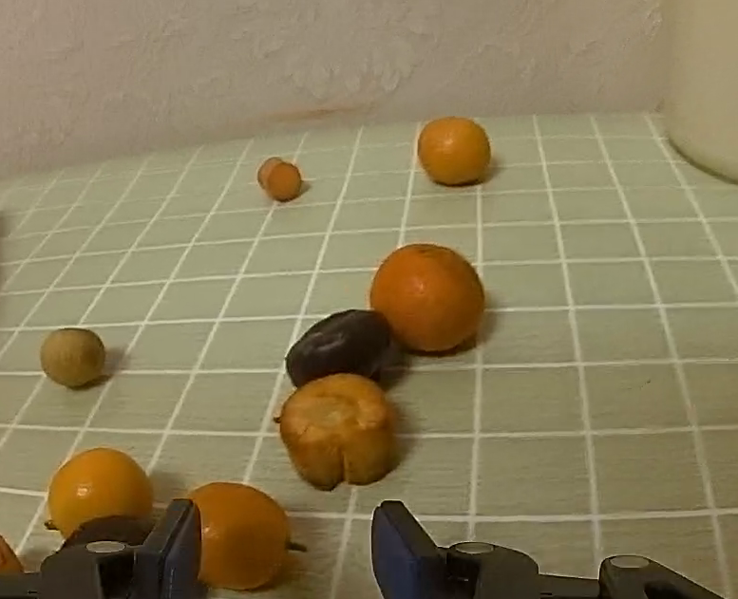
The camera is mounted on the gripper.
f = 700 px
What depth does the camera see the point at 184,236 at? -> 14.9 inches
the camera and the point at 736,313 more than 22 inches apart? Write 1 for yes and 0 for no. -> 0
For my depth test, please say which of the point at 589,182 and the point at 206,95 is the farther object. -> The point at 206,95
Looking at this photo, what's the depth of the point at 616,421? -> 9.0 inches
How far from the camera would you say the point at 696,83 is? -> 13.4 inches
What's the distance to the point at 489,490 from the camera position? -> 8.4 inches
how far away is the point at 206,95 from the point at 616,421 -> 15.0 inches
